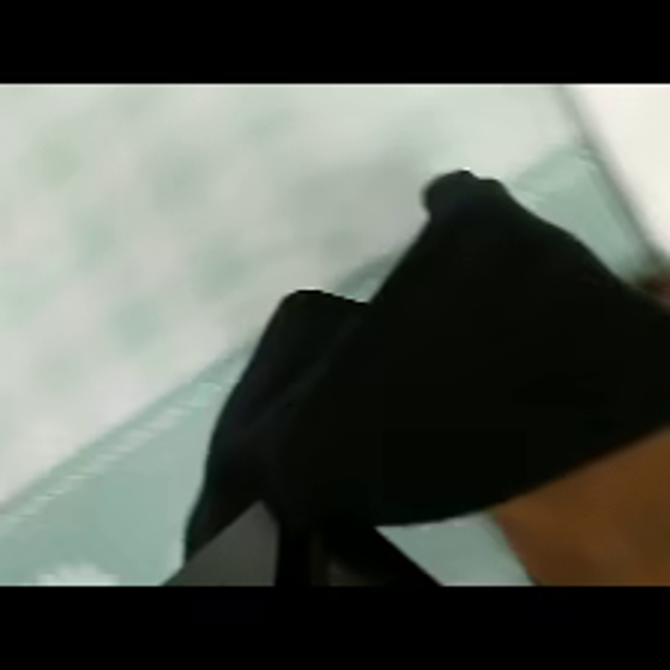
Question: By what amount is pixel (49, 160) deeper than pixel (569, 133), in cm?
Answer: Approximately 12.6 centimeters.

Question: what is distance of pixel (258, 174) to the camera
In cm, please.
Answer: Approximately 51.6 centimeters.

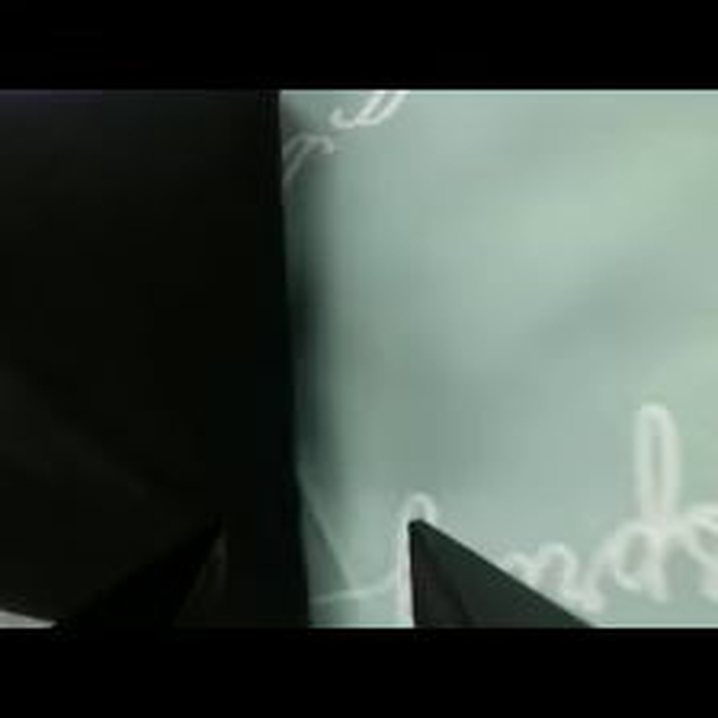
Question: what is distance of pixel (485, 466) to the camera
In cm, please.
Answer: Approximately 19.4 centimeters.

